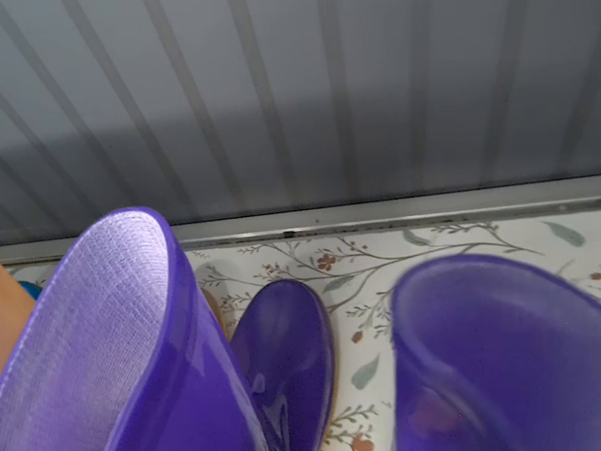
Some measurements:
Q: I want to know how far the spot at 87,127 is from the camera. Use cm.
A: 40.1 centimeters
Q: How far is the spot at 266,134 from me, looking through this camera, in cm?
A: 41.4 centimeters
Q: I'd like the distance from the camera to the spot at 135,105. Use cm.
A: 38.3 centimeters
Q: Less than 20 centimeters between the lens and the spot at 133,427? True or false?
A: true
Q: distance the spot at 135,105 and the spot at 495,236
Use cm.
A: 31.4 centimeters
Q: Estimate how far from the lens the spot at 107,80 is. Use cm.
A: 36.0 centimeters
